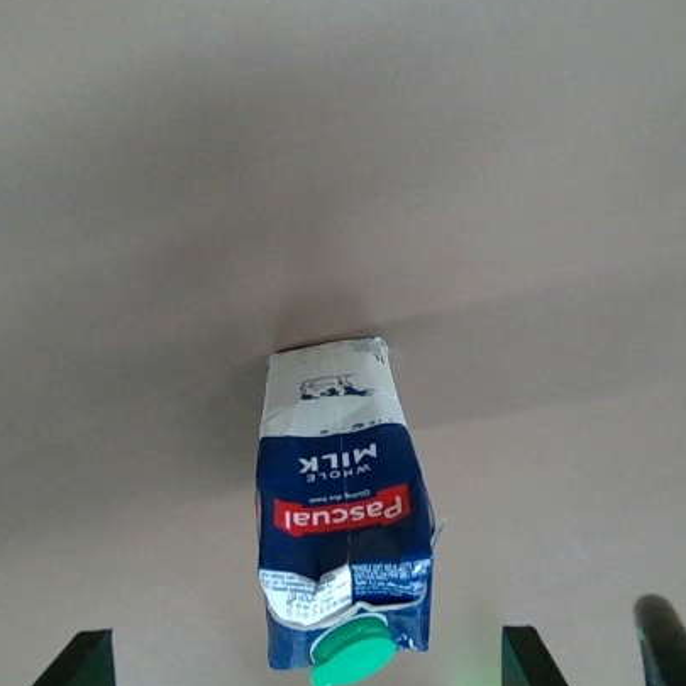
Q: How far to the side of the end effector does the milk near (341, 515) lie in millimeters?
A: Close to 8 millimeters right.
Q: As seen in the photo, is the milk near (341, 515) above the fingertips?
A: Yes.
